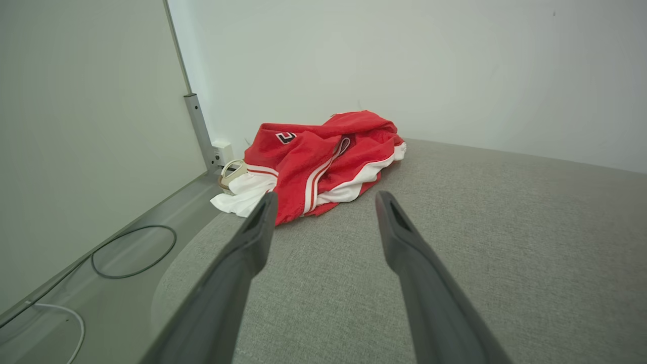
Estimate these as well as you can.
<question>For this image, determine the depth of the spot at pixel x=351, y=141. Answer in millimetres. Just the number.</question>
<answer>379</answer>
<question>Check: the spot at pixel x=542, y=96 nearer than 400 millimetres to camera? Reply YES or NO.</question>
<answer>NO.</answer>
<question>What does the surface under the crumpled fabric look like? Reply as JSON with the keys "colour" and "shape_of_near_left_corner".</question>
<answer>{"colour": "grey", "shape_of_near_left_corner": "rounded"}</answer>
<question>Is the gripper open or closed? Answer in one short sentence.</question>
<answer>The gripper is open.</answer>
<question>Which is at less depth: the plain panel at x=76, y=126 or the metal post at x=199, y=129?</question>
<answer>plain panel</answer>
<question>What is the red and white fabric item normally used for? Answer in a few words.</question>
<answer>Wearing as clothing</answer>
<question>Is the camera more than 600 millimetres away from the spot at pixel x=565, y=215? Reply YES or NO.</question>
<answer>NO.</answer>
